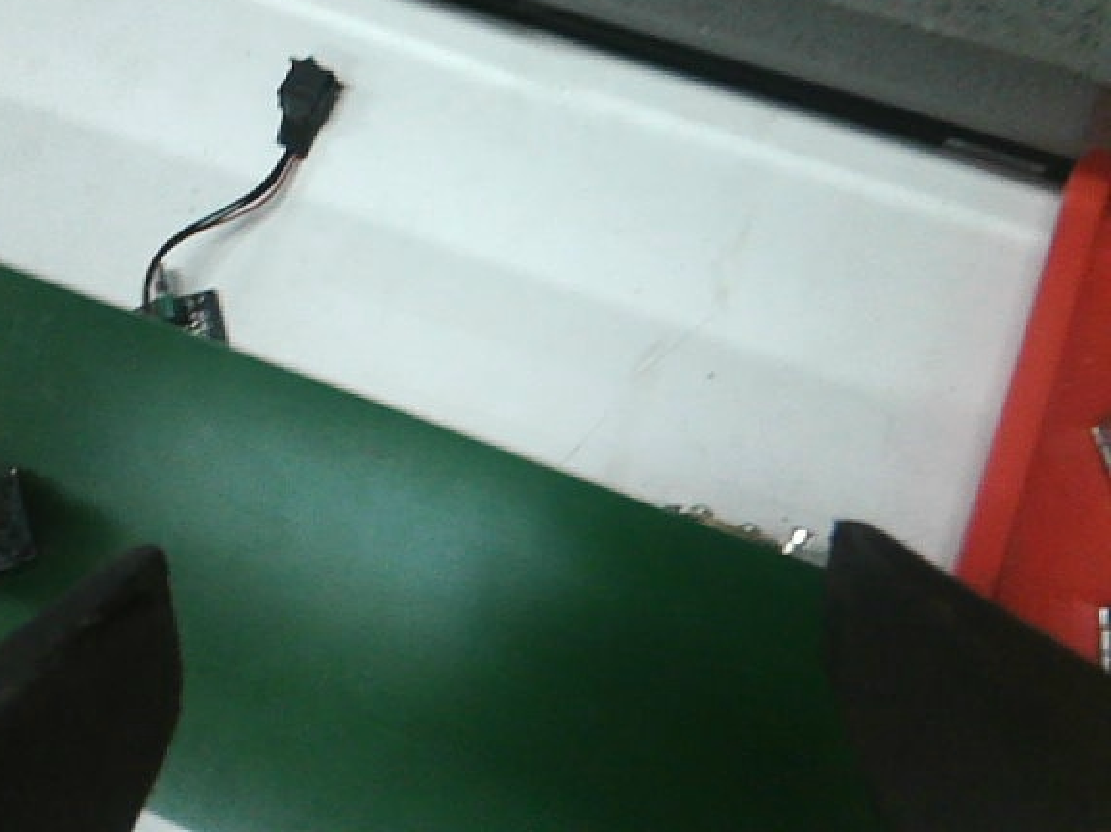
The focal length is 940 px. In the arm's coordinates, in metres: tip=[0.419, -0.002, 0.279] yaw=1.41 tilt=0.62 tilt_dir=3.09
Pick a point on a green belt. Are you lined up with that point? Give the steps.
Green belt: pixel (458, 585)
Where the gripper would land, going straight down: (557, 598)
Offset right in the image ≈ -0.031 m
Offset up in the image ≈ 0.004 m
Image right, in the arm's axes = (cos(yaw), sin(yaw)) = (cos(1.41), sin(1.41)) = (0.160, 0.987)
Image up, in the arm's axes = (-sin(yaw), cos(yaw)) = (-0.987, 0.160)
Move = offset right * image right + offset up * image up = -0.031 * (0.160, 0.987) + 0.004 * (-0.987, 0.160) = (-0.009, -0.030) m
New position = tip + move = (0.419, -0.002) + (-0.009, -0.030) = (0.410, -0.032) m
Length of the move = sqrt((-0.009)^2 + (-0.030)^2) = 0.031 m
Lined up (within 0.02 m)? 0.031 >= 0.02, so no
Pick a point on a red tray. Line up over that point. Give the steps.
Red tray: pixel (1054, 410)
Where the gripper would land, going straight down: (557, 598)
Offset right in the image ≈ 0.182 m
Offset up in the image ≈ 0.064 m
Image right, in the arm's axes = (cos(yaw), sin(yaw)) = (cos(1.41), sin(1.41)) = (0.160, 0.987)
Image up, in the arm's axes = (-sin(yaw), cos(yaw)) = (-0.987, 0.160)
Move = offset right * image right + offset up * image up = 0.182 * (0.160, 0.987) + 0.064 * (-0.987, 0.160) = (-0.034, 0.190) m
New position = tip + move = (0.419, -0.002) + (-0.034, 0.190) = (0.385, 0.188) m
Length of the move = sqrt((-0.034)^2 + 0.190^2) = 0.193 m
Lined up already (within 0.02 m)? 0.193 >= 0.02, so no
